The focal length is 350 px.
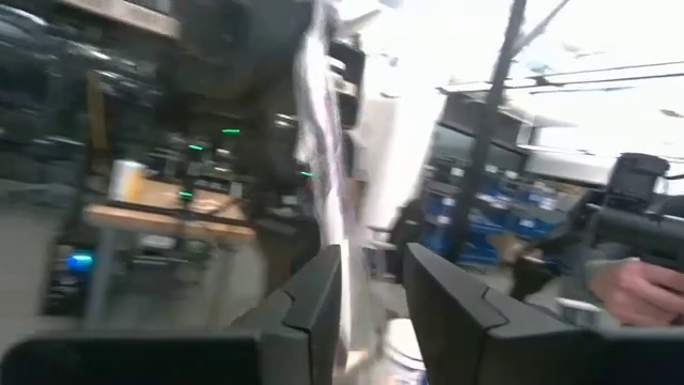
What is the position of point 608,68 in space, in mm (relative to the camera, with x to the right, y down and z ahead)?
(1933, -927, 2503)

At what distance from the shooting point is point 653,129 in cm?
404.8

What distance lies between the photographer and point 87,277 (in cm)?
205.9

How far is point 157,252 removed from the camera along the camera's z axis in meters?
2.783

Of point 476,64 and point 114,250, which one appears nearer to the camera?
point 114,250

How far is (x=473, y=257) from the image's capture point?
209.16 inches

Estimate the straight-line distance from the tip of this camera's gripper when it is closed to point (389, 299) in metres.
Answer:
3.367

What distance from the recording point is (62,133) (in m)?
3.555

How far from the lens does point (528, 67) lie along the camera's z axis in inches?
112.36

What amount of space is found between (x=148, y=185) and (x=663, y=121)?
533.1cm

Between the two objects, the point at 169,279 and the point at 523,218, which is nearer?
the point at 169,279

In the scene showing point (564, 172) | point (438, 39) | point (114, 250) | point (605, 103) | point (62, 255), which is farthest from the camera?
point (564, 172)

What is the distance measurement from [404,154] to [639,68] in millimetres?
2561

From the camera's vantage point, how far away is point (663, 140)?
4.025 m

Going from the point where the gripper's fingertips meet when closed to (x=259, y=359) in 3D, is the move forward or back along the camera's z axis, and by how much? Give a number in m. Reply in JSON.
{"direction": "back", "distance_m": 0.074}

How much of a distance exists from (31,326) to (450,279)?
105.26 inches

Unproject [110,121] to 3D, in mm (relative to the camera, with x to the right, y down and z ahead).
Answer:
(-2473, -788, 3631)

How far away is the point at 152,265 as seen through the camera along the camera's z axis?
2.613m

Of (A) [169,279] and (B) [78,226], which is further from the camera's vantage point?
(A) [169,279]

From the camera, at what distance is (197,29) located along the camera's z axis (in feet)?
0.538

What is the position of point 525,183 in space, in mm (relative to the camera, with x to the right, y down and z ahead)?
(2794, -192, 5317)

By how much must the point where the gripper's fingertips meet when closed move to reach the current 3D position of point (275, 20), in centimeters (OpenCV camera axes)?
(-4.1, -9.8, 4.6)

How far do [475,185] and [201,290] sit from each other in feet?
7.590

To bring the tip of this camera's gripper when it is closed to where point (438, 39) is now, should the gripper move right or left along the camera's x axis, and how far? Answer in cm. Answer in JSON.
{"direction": "right", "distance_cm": 96.4}

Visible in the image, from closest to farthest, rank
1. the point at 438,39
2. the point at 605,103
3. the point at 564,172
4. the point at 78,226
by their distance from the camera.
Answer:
1. the point at 78,226
2. the point at 438,39
3. the point at 605,103
4. the point at 564,172

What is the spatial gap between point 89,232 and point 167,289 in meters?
0.609

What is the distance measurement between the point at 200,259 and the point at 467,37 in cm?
320.1
